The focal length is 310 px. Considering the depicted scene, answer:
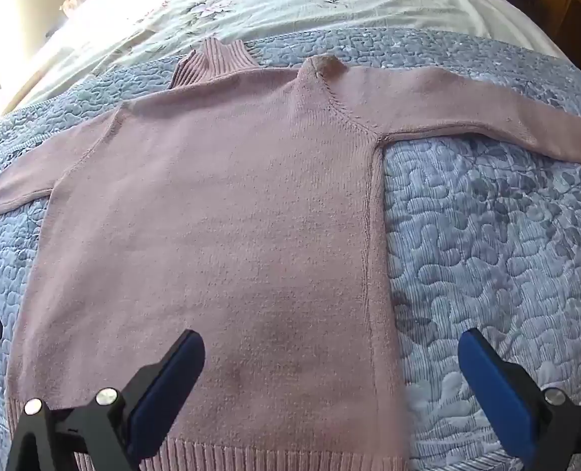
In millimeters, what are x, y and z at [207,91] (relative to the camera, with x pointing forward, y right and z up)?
(412, -128, 214)

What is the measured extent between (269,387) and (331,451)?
0.070 m

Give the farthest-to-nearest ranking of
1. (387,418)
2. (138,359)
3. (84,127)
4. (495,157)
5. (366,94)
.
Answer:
(84,127)
(366,94)
(495,157)
(138,359)
(387,418)

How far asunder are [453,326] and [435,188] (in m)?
0.131

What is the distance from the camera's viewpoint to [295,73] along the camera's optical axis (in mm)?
405

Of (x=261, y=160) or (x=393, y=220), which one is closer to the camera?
(x=393, y=220)

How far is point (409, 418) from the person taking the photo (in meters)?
0.191

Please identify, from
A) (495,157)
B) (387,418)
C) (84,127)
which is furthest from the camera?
(84,127)

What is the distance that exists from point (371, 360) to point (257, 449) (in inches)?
4.55

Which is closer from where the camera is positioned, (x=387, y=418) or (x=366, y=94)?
(x=387, y=418)

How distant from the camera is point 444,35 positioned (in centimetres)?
43.1

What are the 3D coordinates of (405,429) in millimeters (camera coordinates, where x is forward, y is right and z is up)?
(187, 83, -148)

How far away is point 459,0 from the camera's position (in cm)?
53.5

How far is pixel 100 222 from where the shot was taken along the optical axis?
12.60 inches

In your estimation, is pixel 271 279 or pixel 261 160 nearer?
pixel 271 279

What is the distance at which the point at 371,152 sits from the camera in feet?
0.970

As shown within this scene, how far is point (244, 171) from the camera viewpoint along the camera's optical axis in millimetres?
329

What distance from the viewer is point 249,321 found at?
24.0cm

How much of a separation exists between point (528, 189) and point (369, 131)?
19.2 cm

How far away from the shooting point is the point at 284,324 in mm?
236

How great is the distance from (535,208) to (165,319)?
1.261ft

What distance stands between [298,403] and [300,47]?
509mm

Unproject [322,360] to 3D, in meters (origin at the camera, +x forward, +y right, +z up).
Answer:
(0.221, 0.023, -0.096)
